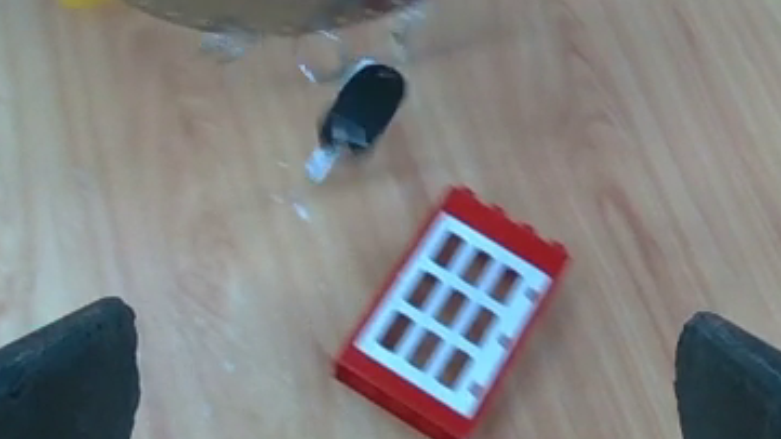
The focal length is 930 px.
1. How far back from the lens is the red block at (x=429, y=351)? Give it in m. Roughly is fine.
0.39
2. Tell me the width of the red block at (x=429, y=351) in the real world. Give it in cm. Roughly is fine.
6
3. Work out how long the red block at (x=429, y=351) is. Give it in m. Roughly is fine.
0.10
